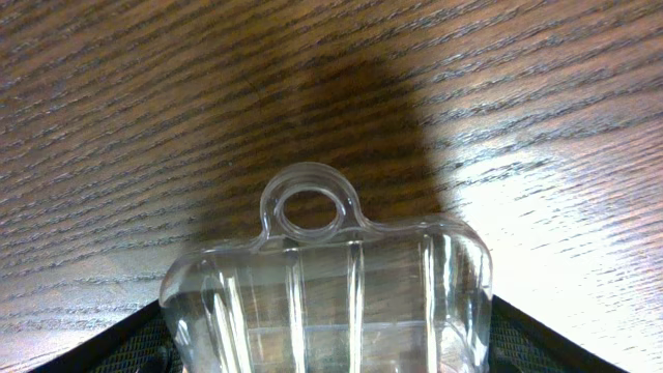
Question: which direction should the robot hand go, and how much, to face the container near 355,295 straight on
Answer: Move the gripper 0.6 cm right and 2.0 cm up.

